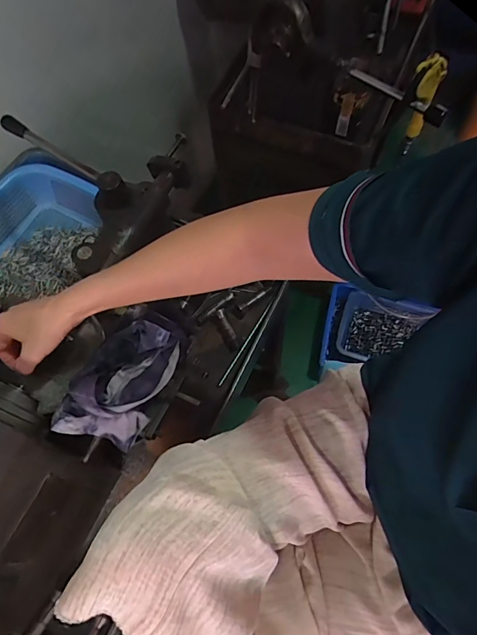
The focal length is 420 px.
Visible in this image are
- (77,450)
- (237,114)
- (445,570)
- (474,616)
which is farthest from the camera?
(237,114)

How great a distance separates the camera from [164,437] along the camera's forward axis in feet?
2.211

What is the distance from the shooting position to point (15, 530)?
0.459 m

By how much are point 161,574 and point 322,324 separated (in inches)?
38.34

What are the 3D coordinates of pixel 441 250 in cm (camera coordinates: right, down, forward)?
(11.3, -3.7, 23.4)

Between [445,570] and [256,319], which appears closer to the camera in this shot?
[445,570]

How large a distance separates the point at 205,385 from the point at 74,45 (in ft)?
3.889

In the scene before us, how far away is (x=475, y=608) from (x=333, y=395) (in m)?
0.227

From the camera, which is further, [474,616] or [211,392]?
[211,392]

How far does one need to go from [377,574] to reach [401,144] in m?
0.632

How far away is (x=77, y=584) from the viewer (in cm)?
34.9

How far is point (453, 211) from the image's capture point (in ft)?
0.730

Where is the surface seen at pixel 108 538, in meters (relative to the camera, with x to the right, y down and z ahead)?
(-0.110, 0.187, 0.354)

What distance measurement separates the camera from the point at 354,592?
42.9 cm

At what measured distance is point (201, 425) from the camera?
0.687m

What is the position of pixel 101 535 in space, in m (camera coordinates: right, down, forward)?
(-0.118, 0.188, 0.360)

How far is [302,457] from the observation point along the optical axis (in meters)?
0.425

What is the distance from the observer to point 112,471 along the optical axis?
0.628 metres

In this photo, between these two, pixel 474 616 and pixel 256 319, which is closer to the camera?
pixel 474 616

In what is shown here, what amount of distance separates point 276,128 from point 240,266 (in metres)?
0.654

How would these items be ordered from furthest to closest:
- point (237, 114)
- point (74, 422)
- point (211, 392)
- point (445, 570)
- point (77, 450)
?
point (237, 114), point (211, 392), point (77, 450), point (74, 422), point (445, 570)

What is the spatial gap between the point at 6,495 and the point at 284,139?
82.0 centimetres

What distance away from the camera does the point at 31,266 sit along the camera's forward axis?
29.20 inches
